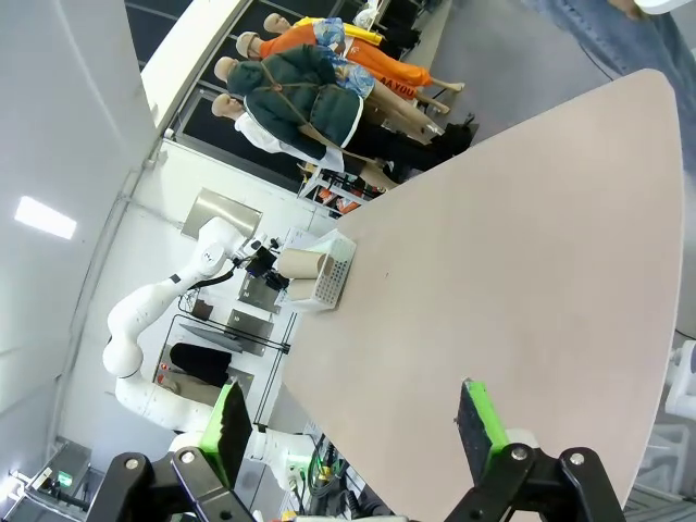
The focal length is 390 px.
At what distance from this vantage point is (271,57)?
203.0 centimetres

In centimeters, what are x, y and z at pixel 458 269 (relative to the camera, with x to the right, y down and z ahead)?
(16.2, -0.8, 57.3)

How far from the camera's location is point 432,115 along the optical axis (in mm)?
3152

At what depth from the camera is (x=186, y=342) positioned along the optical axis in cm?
395.9

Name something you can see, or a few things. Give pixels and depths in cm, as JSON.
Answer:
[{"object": "basket", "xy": [327, 283], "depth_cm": 100.8}]

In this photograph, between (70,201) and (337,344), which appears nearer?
(337,344)

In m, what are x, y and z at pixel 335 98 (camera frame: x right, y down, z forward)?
(-0.075, -0.976, 2.054)

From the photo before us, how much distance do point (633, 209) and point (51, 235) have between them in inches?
126.18

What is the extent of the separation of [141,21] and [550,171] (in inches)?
215.89

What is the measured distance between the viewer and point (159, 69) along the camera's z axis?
3.60 metres

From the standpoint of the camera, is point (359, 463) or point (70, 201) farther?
point (70, 201)

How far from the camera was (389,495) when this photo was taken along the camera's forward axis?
1.646 feet

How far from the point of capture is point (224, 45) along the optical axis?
4.19 meters

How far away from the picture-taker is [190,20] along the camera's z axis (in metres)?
3.72

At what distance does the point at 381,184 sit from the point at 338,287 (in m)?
1.91

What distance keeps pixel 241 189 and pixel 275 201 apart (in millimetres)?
408

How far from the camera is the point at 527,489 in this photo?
0.276 ft

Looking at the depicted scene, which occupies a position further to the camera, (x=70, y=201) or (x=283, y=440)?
(x=70, y=201)
